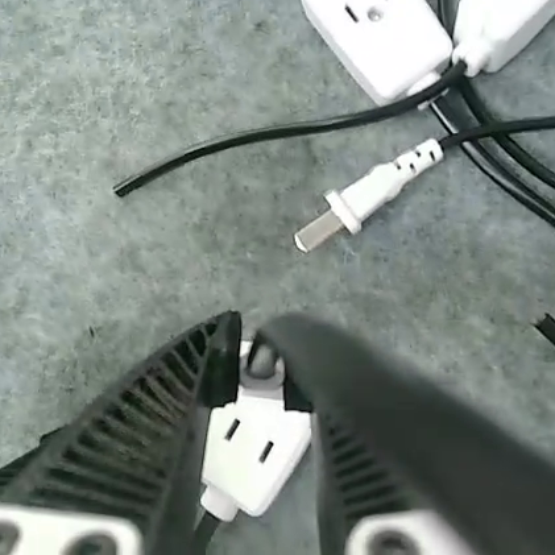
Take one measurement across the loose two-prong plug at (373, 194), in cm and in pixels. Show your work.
Real span ≈ 5.8 cm
Edges: (294, 239), (444, 155)
Span in pixels = √((444 - 294)² + (239 - 155)²) = 172 px
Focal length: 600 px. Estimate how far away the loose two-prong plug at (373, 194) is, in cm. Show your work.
Distance from the camera = focal length × real span / span in pixels = 600 × 5.8 / 172 = 20.2 cm
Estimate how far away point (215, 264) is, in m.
0.233
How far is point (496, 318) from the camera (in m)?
0.197
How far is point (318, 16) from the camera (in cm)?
20.8
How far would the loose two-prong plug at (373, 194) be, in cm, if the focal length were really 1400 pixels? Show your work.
Distance from the camera = focal length × real span / span in pixels = 1400 × 5.8 / 172 = 47.2 cm
